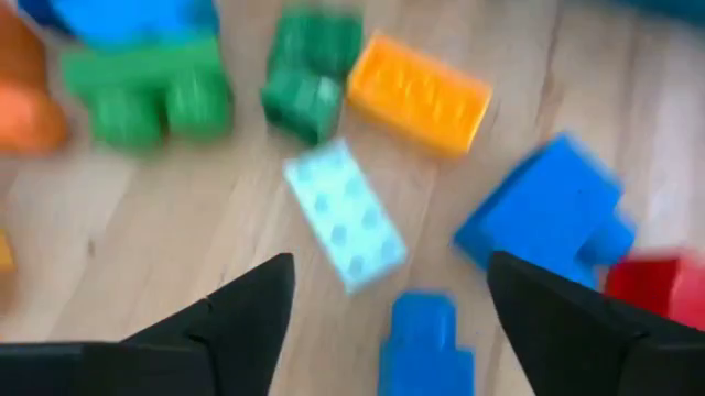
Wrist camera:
Q1. Is the orange studded plastic block at (404, 87) inside 4 cm of the manipulator's finger tips?
A1. No

Q2. how far up or down should you move the gripper, in its own frame, to line up on the blue block at (426, 369)? Use a full sentence.
A2. In the gripper frame, the vertical correction needed to align with the blue block at (426, 369) is 5.1 cm down.

Q3. how far forward along the tool axis is the blue block at (426, 369) relative to the finger tips
Use a full sentence.
A3. The axial distance from the jaws to the blue block at (426, 369) is 0.9 cm.

Q4. How far does the blue block at (426, 369) sit to either side of the jaws? Use a full sentence.
A4. The lateral shift required before the jaws line up with the blue block at (426, 369) is 1.7 cm to the right.

